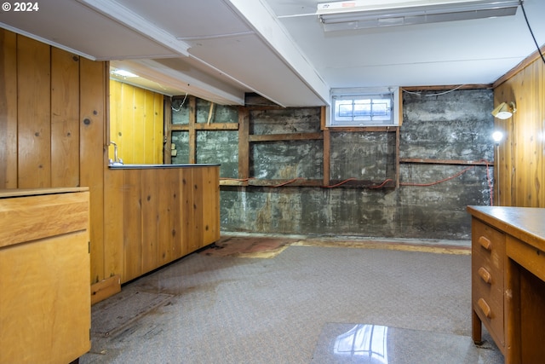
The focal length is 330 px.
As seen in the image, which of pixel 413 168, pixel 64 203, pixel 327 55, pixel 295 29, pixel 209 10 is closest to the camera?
pixel 64 203

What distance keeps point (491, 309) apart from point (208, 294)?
6.27 feet

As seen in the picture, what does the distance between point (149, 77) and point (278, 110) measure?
6.96ft

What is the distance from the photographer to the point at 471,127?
4500 millimetres

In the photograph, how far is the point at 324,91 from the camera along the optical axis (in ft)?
14.2

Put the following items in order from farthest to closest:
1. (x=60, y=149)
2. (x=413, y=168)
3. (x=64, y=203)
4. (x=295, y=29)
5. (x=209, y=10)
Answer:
(x=413, y=168), (x=295, y=29), (x=60, y=149), (x=209, y=10), (x=64, y=203)

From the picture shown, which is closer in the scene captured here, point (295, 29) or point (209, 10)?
point (209, 10)

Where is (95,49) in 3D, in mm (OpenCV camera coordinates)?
(-1240, -926, 2289)

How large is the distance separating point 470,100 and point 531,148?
1.43 metres

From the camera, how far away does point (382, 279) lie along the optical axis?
298cm

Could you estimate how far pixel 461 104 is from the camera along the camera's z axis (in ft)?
14.8

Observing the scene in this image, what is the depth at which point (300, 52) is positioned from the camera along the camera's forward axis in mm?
3207

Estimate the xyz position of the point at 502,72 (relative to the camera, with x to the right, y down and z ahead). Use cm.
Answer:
(272, -130, 385)

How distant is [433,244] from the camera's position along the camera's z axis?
14.3 ft

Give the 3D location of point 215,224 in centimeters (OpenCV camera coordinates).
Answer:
(-76, 57, 433)

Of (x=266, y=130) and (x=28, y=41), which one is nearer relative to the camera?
(x=28, y=41)

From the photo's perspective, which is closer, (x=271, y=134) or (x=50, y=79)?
(x=50, y=79)

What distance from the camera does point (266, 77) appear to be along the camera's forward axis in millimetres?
3281

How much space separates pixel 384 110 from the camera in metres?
4.81

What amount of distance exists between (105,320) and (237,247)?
215 centimetres

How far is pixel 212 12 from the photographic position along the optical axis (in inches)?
73.7

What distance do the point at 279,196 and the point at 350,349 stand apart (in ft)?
11.1

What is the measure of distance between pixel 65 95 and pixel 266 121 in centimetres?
319
